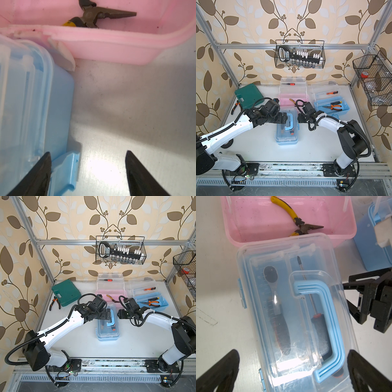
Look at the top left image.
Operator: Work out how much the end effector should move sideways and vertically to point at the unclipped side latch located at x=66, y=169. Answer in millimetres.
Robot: 22 mm left and 53 mm down.
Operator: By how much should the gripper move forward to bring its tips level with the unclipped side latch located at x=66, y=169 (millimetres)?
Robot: The unclipped side latch located at x=66, y=169: 24 mm.
